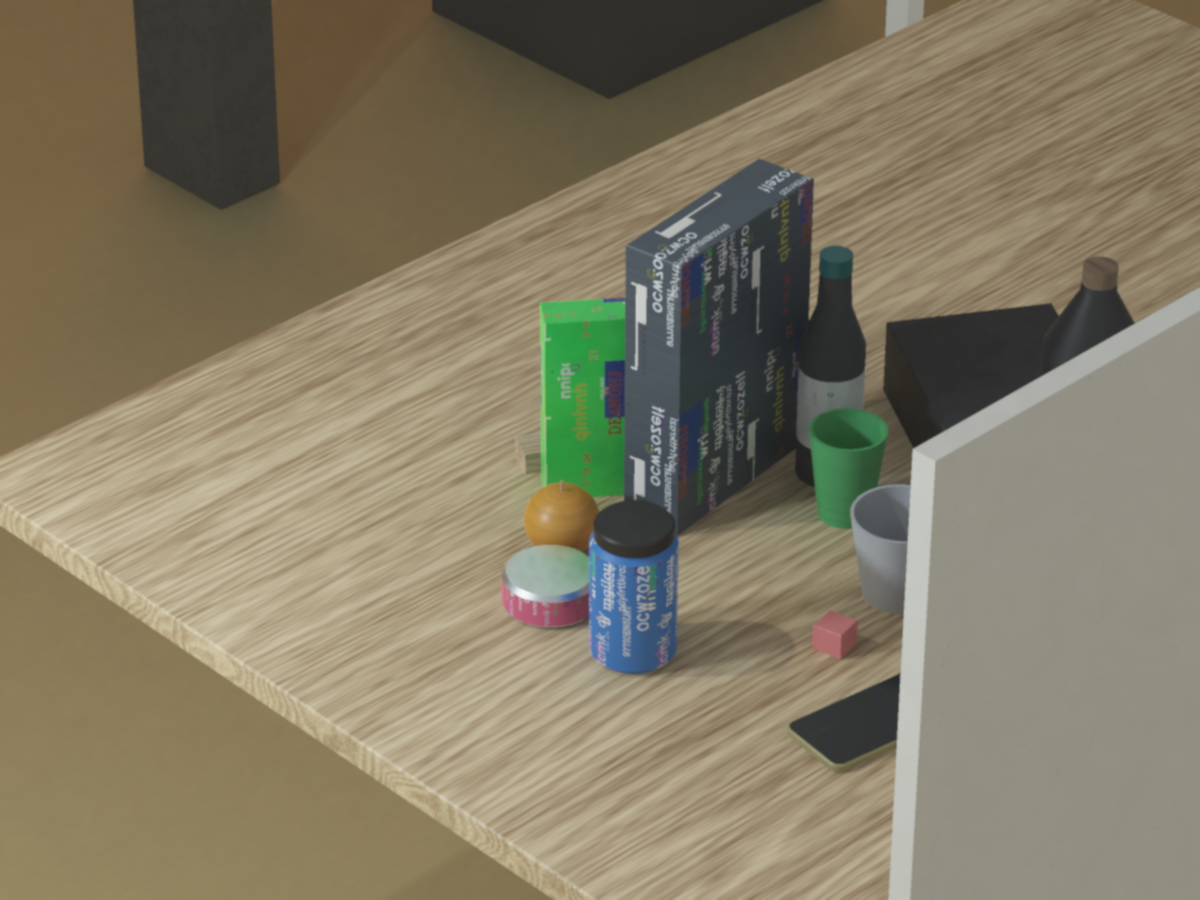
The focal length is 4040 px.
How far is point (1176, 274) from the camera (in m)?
3.997
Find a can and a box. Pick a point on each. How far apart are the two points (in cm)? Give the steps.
Can: at (547, 586), depth ≈ 349.0 cm
Box: at (583, 394), depth ≈ 360.4 cm
Difference across the image ≈ 17.0 cm
Depth difference = 360.4 - 349.0 = 11.4 cm
Straight-line distance = √(difference across the image² + depth difference²) = √(17.0² + 11.4²) = 20.5 cm
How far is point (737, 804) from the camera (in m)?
3.295
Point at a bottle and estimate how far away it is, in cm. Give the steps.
Position in the image: (829, 354)
Edge pixels: (799, 365), (864, 367)
Size in the image = √((864 - 799)² + (367 - 365)²) = 65 px
Physical size ≈ 5.8 cm
Distance from the camera = focal length × physical size / size in the image = 4040 × 5.8 / 65 = 360.5 cm
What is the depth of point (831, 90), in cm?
431.4
